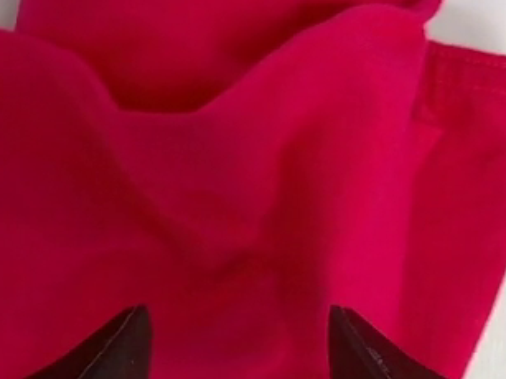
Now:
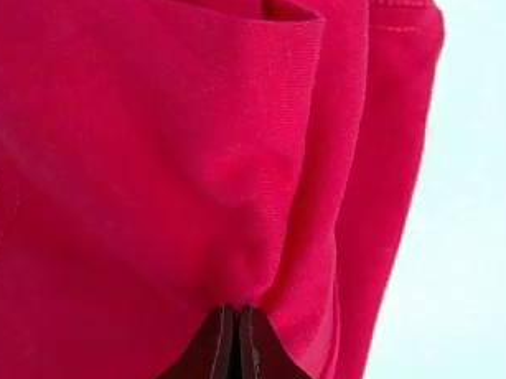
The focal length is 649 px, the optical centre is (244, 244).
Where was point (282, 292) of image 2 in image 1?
moved
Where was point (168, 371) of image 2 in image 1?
on the gripper
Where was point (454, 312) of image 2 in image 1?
out of view
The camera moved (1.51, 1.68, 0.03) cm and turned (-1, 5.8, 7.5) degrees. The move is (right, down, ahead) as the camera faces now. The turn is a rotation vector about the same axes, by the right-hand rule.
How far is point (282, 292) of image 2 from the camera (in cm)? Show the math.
Same point in image 1: it moved, so can't triangulate
Estimated depth ≈ 16.8 cm
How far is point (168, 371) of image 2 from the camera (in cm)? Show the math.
Same point in image 1: it moves with the camera, so can't triangulate
Estimated depth ≈ 10.2 cm
